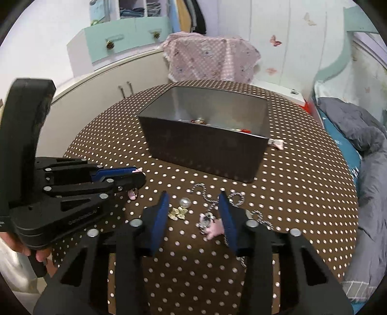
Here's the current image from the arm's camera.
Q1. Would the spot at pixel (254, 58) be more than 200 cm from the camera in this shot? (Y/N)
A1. N.

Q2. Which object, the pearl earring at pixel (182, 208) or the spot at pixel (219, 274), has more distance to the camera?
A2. pearl earring at pixel (182, 208)

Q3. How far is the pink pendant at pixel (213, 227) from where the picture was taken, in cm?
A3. 12.7

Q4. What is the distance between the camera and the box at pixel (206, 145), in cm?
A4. 14.8

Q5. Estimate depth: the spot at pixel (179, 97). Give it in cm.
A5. 22.0

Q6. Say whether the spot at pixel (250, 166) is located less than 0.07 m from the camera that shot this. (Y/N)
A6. N.

